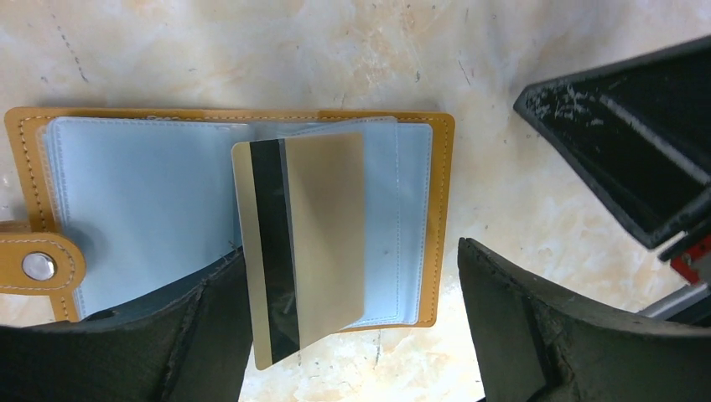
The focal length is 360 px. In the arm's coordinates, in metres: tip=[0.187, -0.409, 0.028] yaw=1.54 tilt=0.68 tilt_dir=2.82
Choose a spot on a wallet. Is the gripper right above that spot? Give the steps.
Wallet: pixel (163, 188)
Where the gripper would land: (359, 244)
Gap right in the picture ≈ -0.073 m
Gap up in the picture ≈ 0.027 m
Picture right, in the arm's axes = (cos(yaw), sin(yaw)) = (cos(1.54), sin(1.54)) = (0.031, 1.000)
Picture up, in the arm's axes = (-sin(yaw), cos(yaw)) = (-1.000, 0.031)
Move = gap right · picture right + gap up · picture up = -0.073 · (0.031, 1.000) + 0.027 · (-1.000, 0.031) = (-0.029, -0.072) m
Target = tip + move = (0.187, -0.409) + (-0.029, -0.072) = (0.158, -0.481) m
Length of the move = √((-0.029)² + (-0.072)²) = 0.078 m
Lined up (within 0.02 m)? 0.078 ≥ 0.02, so no
